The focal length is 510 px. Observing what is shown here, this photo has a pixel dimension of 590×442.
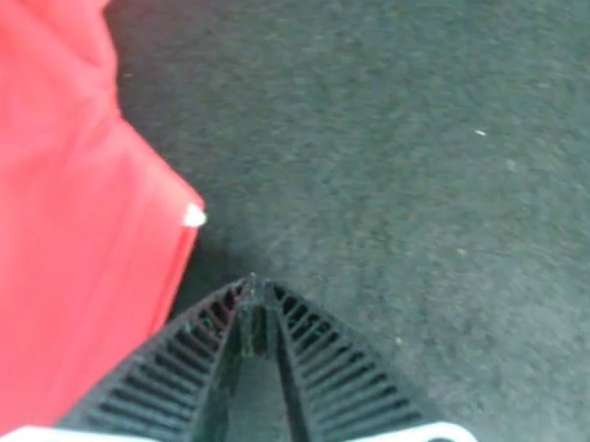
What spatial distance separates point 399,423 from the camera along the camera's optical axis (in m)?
0.086

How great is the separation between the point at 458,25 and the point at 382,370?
0.116m

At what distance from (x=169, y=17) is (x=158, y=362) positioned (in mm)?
113

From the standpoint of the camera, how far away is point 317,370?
0.317ft

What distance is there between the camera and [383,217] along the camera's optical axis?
0.154m

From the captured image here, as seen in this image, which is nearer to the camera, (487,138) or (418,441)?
(418,441)

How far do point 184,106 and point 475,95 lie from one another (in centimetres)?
9.0

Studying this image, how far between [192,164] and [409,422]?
10.0cm

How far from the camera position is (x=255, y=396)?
5.90 inches

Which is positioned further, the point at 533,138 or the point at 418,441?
the point at 533,138

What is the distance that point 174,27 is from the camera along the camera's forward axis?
0.529ft

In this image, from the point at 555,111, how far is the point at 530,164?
19 mm

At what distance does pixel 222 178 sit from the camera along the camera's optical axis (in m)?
0.155

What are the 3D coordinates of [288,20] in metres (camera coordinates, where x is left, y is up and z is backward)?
(0.002, 0.064, -0.161)

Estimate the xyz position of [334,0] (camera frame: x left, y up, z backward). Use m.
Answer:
(-0.013, 0.070, -0.162)

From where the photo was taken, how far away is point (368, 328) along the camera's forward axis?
0.494ft

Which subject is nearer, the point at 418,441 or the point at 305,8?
the point at 418,441

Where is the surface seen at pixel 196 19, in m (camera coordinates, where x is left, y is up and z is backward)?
(0.032, 0.065, -0.161)

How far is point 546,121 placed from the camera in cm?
15.8

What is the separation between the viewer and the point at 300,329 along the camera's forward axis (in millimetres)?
110

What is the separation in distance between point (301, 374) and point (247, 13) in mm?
116
